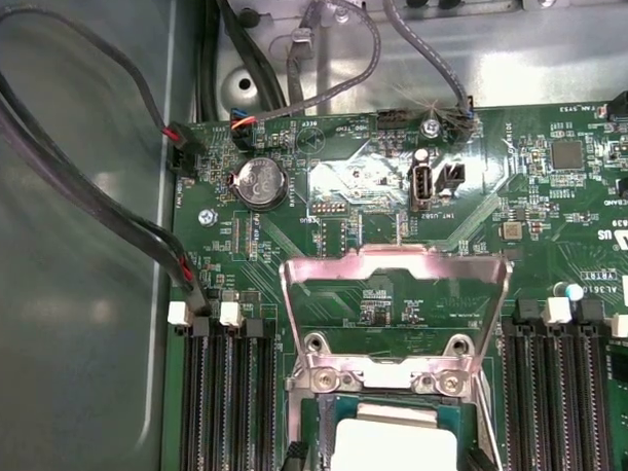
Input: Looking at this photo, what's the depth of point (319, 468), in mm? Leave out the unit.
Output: 150
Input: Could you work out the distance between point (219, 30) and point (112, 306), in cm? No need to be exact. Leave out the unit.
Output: 15
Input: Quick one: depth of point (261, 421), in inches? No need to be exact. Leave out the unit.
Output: 6
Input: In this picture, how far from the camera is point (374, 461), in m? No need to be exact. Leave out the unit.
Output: 0.14
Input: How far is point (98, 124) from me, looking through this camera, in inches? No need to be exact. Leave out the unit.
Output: 5
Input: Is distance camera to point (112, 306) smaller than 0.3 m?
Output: Yes
